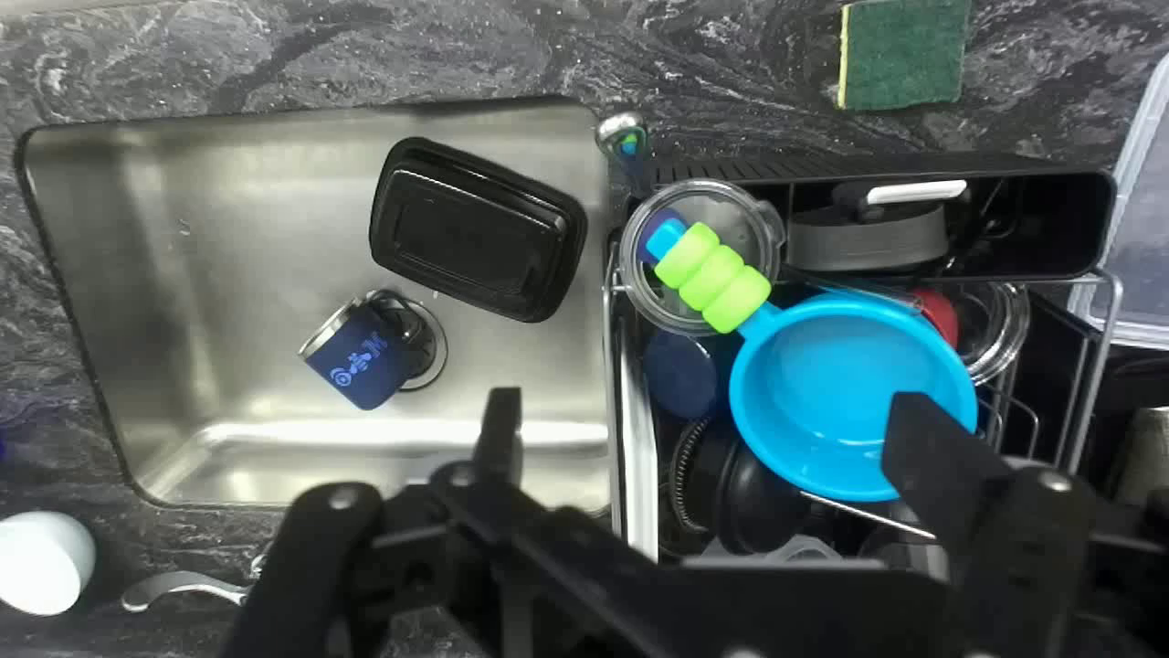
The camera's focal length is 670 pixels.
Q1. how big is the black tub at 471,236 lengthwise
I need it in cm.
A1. ~21.4 centimeters.

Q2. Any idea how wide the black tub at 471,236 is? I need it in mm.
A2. ~145 millimeters.

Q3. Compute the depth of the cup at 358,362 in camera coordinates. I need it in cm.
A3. ~70.9 centimeters.

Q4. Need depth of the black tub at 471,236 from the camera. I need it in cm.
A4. ~67.2 centimeters.

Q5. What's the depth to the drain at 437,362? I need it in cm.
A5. ~78.8 centimeters.

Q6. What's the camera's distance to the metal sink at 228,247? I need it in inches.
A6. ~29.5 inches.

